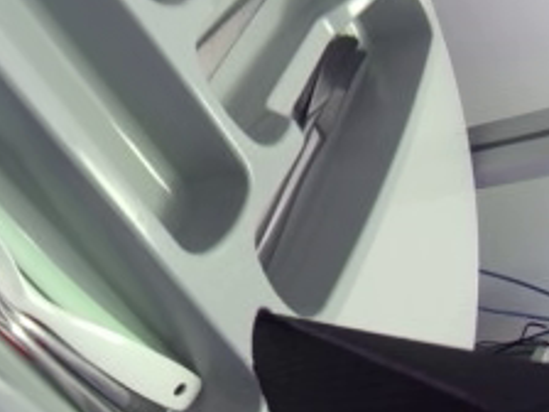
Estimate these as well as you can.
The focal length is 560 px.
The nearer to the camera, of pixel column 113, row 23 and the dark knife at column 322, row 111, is pixel column 113, row 23.
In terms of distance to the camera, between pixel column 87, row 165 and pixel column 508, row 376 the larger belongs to pixel column 87, row 165.
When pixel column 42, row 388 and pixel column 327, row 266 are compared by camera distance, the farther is pixel column 327, row 266.
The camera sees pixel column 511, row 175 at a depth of 57.4 centimeters.
